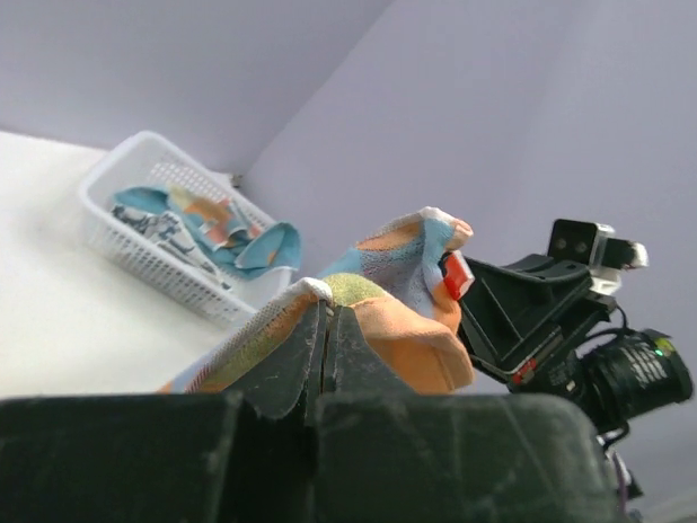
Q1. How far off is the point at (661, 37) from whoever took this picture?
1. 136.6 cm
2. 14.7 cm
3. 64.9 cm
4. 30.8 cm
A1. 3

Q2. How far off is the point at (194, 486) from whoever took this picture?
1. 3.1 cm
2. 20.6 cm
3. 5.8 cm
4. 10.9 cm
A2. 1

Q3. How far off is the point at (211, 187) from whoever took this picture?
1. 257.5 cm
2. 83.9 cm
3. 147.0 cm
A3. 2

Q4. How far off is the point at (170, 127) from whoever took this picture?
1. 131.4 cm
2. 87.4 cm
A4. 2

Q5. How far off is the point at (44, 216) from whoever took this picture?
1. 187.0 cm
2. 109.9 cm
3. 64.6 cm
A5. 3

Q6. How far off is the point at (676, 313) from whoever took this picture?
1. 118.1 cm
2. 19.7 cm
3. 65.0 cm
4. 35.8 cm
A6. 3

